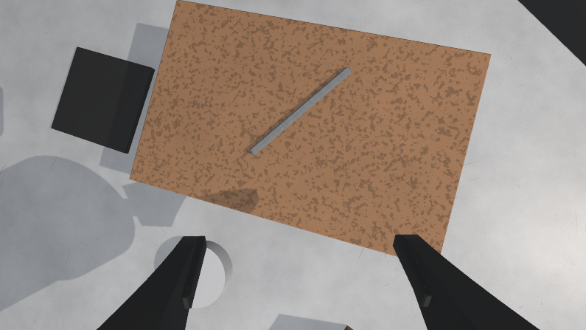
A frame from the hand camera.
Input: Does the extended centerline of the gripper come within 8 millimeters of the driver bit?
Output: No.
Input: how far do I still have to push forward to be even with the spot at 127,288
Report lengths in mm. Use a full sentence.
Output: The gripper's remaining advance to be level with the spot at 127,288 is 102 millimeters.
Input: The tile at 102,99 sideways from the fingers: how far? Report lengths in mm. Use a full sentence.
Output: The side offset from the fingertips to the tile at 102,99 works out to 171 millimeters to the left.
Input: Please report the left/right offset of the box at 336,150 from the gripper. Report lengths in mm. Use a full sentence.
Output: The lateral offset of the box at 336,150 from the gripper fingertips is 30 millimeters to the right.
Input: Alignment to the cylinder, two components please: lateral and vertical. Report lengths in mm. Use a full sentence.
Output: To aim the arm at the cylinder, jog it 59 millimeters to the left and 117 millimeters down.
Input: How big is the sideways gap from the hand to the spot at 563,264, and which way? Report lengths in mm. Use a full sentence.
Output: The left/right gap between the gripper fingers and the spot at 563,264 measures 207 millimeters to the right.
